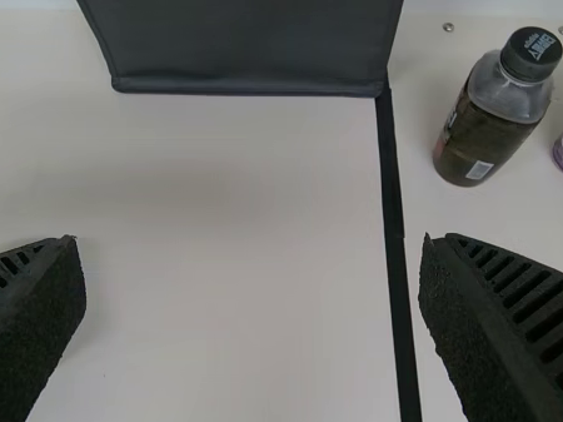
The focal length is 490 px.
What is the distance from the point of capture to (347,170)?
0.50m

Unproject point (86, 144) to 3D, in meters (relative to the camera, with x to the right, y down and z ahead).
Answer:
(-0.203, -0.069, 0.516)

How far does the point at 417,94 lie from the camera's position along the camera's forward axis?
1.799ft

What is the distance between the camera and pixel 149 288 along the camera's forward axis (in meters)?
0.45

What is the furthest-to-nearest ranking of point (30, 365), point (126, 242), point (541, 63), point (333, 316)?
point (126, 242), point (333, 316), point (541, 63), point (30, 365)

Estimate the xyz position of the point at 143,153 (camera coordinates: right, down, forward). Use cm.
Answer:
(-14.3, -5.9, 51.2)

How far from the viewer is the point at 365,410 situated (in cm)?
40.2

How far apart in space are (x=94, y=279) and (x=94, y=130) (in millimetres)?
167

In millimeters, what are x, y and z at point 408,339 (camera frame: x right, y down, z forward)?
(111, 113, 428)

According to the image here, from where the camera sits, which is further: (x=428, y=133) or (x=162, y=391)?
(x=428, y=133)

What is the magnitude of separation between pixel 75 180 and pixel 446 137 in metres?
0.37

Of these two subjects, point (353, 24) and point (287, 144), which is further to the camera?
point (287, 144)

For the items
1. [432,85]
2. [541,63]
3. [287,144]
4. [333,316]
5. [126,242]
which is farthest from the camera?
[432,85]

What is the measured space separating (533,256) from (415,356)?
156 millimetres

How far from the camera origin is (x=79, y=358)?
42.0 centimetres

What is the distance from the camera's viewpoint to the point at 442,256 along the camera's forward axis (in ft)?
0.34

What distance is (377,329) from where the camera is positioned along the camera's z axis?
43.2 centimetres

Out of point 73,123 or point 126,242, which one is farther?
point 73,123

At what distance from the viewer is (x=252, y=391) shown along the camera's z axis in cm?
40.8

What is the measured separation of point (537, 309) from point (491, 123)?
13.70 inches

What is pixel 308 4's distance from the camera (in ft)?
1.45

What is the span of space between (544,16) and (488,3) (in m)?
0.08

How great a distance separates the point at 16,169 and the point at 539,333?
0.53 meters
